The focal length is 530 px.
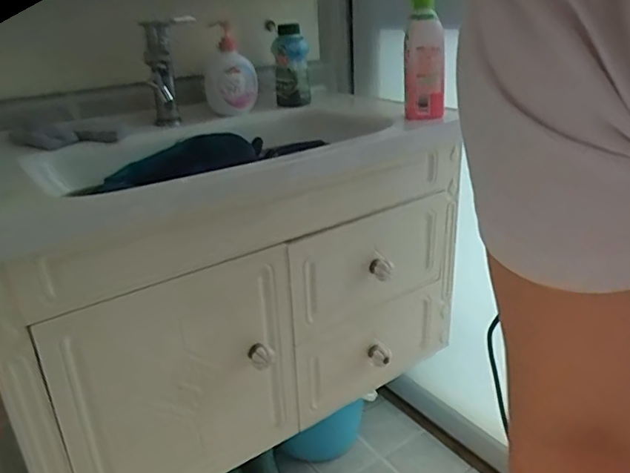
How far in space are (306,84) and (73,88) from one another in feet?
1.478

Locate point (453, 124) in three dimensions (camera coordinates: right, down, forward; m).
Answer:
(0.237, -0.191, 0.898)

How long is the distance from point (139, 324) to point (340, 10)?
0.913 metres

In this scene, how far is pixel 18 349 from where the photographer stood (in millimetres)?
576

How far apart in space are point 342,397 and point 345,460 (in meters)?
0.381

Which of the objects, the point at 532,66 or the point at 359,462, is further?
the point at 359,462

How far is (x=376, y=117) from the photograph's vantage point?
1191 millimetres

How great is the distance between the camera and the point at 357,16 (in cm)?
119.8

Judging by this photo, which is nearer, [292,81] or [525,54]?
[525,54]

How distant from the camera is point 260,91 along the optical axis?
105.8 centimetres

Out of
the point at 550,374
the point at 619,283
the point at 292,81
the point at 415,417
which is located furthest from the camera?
the point at 415,417

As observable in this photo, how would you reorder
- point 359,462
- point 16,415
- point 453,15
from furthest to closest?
point 359,462
point 453,15
point 16,415

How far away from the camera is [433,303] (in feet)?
3.327

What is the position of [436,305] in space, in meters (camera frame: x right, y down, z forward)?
(0.237, 0.133, 1.023)

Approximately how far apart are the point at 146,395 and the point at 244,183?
31.1cm

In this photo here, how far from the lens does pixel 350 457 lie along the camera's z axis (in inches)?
48.60

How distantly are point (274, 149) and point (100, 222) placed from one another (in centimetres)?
47.6

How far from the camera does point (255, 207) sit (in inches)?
27.16

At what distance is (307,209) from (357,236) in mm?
127

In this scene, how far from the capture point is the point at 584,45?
0.177m

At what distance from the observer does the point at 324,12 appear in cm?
119.9

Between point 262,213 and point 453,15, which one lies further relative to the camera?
point 453,15

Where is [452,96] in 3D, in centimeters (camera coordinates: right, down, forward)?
(23.5, -23.9, 89.8)
